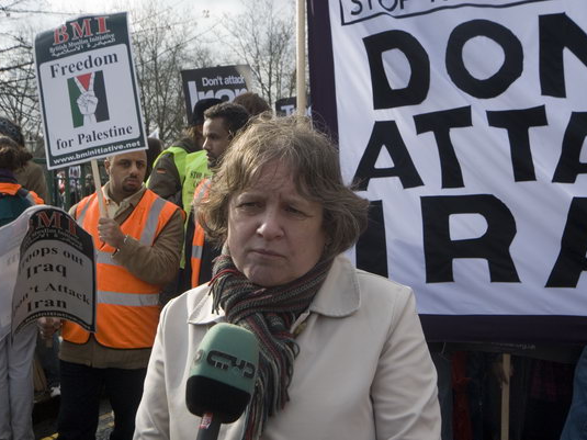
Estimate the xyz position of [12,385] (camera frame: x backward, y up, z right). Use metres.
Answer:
(-4.45, -1.00, -1.69)

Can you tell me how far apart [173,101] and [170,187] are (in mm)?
24337

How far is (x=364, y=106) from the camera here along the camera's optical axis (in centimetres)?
316

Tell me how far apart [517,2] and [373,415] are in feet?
6.19

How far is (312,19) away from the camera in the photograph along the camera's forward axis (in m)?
3.27

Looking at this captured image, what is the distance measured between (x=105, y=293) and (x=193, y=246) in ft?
1.94

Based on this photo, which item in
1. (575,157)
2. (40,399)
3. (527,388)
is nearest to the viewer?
(575,157)

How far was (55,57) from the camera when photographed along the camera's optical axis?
4.08 m

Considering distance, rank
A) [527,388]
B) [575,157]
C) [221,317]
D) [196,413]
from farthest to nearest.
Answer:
[527,388]
[575,157]
[221,317]
[196,413]

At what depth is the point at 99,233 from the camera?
12.4 ft

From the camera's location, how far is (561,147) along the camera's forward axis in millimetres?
2833

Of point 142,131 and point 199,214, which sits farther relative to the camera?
point 142,131

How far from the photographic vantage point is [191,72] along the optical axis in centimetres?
834

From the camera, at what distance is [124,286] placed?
3.89 metres

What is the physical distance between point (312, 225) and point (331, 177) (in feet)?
0.44

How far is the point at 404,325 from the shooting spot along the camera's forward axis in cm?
179

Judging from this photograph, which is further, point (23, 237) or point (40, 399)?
point (40, 399)

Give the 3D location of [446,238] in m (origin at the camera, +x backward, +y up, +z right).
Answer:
(-3.01, -0.08, 0.62)

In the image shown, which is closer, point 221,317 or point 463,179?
point 221,317

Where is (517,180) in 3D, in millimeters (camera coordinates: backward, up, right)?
(-2910, 155, 880)

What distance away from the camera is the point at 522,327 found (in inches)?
113

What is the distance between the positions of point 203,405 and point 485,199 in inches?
77.8

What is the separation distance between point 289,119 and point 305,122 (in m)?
0.05
